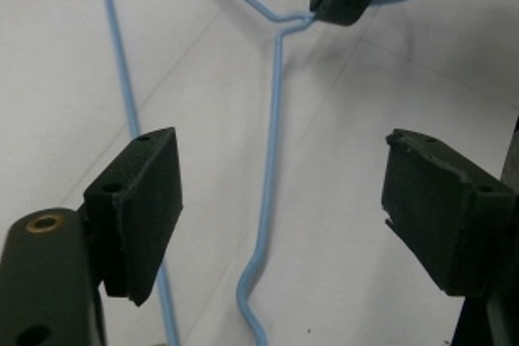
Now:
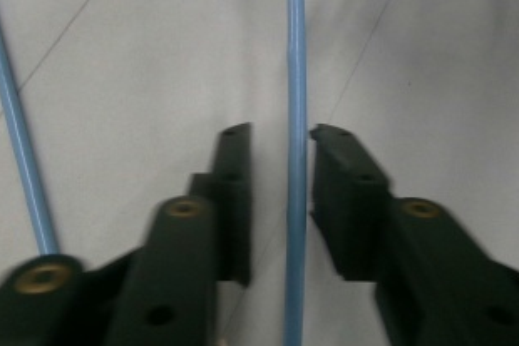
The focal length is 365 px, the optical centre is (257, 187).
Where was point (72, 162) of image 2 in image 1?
hidden
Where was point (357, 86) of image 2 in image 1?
[322, 118]
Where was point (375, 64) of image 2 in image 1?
[334, 106]
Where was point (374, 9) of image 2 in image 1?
[334, 75]
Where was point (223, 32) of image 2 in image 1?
[244, 89]
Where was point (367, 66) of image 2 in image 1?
[329, 107]
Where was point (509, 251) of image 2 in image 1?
hidden
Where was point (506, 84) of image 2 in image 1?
[416, 117]
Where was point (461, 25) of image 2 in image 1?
[388, 84]
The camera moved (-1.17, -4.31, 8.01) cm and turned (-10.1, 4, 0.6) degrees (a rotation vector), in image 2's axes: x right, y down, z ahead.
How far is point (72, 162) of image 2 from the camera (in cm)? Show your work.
Match in image 1: hidden, so can't triangulate
Depth by eye ≈ 11.0 cm
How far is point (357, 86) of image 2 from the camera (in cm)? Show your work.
Match in image 1: (322, 118)
Lens distortion: small
With the camera's turn undone = (322, 118) rotated by (10.1, -4, -0.6) degrees = (297, 49)
Parallax in x = 297 − 357 = -60 px
Pixels from centre = 297 − 257 = 40 px
Depth = (focal length × move right − pixels from centre × move ahead) ÷ parallax = (365 × (-1.17) − 40 × 8.01) ÷ (-60) = (-427.05 − 320.4) ÷ (-60) = -747.45 ÷ (-60) = 12.5 cm
